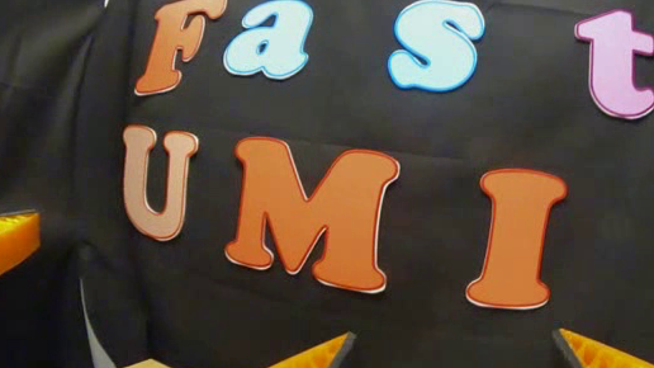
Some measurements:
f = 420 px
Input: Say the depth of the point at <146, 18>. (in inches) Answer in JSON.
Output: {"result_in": 40.9}
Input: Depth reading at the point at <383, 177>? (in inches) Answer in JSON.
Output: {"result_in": 31.5}
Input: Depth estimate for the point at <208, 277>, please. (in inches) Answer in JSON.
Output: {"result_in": 35.1}
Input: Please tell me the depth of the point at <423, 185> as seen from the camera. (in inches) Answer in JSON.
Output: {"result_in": 30.7}
